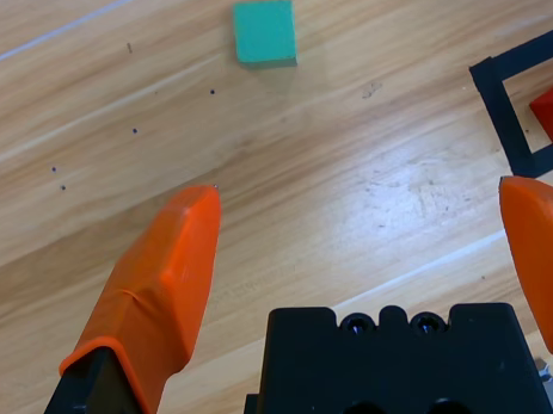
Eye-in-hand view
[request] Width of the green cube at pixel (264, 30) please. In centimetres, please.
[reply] 4.1cm
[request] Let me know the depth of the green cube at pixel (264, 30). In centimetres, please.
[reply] 31.9cm
